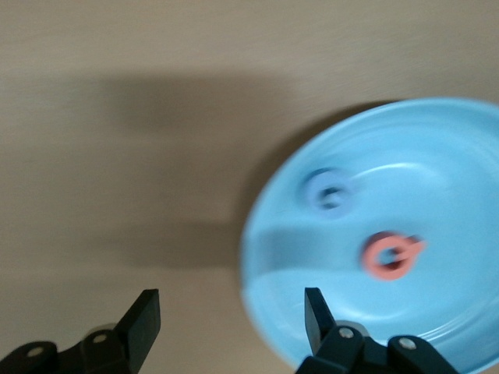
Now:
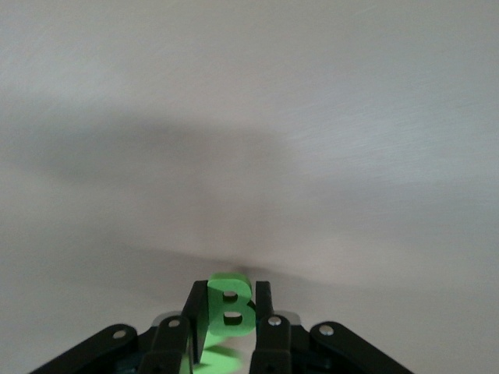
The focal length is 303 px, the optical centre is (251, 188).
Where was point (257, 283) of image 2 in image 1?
on the gripper
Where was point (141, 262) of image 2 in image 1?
out of view
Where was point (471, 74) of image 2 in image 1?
[15, 135]
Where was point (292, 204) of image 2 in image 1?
out of view
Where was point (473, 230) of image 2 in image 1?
[84, 253]
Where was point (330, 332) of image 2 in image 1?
on the gripper
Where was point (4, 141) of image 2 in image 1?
out of view
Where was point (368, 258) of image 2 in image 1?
[15, 287]
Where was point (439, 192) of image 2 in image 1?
[42, 231]
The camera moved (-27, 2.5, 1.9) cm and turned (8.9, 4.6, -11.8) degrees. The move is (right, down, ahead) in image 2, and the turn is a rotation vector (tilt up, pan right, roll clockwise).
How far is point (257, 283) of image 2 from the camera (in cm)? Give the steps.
Same point in image 1: it moves with the camera, so can't triangulate
Estimated depth ≈ 15.3 cm
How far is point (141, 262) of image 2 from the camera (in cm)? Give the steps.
Same point in image 1: out of view, so can't triangulate
Estimated depth ≈ 17.3 cm
